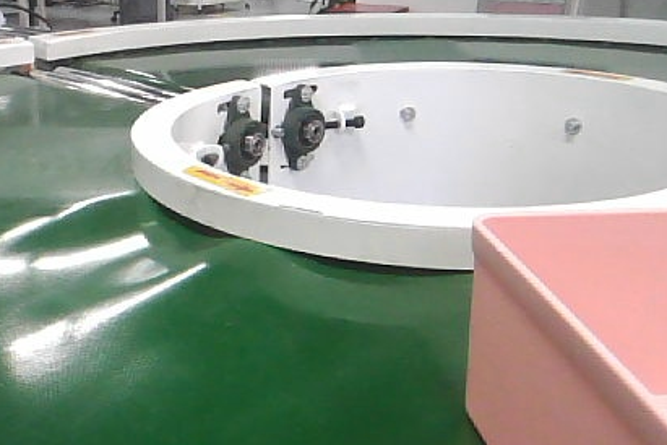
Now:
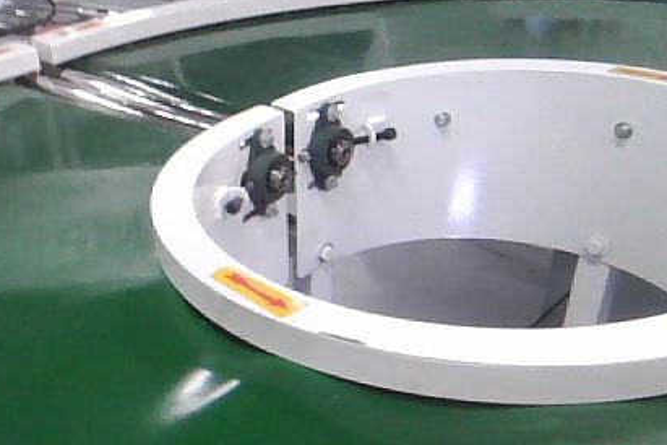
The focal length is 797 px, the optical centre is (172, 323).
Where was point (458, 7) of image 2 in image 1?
[427, 41]
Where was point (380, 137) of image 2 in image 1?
[349, 124]
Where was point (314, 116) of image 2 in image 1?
[289, 97]
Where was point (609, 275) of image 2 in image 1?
hidden
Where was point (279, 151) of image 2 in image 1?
[255, 119]
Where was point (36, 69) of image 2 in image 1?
[31, 62]
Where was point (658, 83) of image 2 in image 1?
[603, 80]
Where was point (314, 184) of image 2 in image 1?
[286, 164]
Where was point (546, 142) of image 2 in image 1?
[502, 138]
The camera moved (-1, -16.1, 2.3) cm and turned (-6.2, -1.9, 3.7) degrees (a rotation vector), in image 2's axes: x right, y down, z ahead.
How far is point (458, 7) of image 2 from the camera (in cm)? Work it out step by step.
Match in image 1: (427, 41)
Lens distortion: small
Corrected for the turn = (427, 41) rotated by (6.2, 1.9, -3.7) degrees = (447, -82)
Parallax in y = -82 - 7 = -89 px
Pixels from centre = -82 - 323 = -405 px
Depth = (focal length × move down - pixels from centre × move ahead) / parallax = (797 × (-16.1) - (-405) × 2.3) / (-89) = (-12831.7 - (-931.5)) / (-89) = -11900.2 / (-89) = 133.7 cm
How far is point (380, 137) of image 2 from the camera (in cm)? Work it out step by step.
Match in image 1: (349, 124)
Lens distortion: small
Corrected for the turn = (349, 124) rotated by (6.2, 1.9, -3.7) degrees = (367, 15)
Parallax in y = 15 - 137 = -122 px
Pixels from centre = 15 - 323 = -308 px
Depth = (focal length × move down - pixels from centre × move ahead) / parallax = (797 × (-16.1) - (-308) × 2.3) / (-122) = (-12831.7 - (-708.4)) / (-122) = -12123.3 / (-122) = 99.4 cm
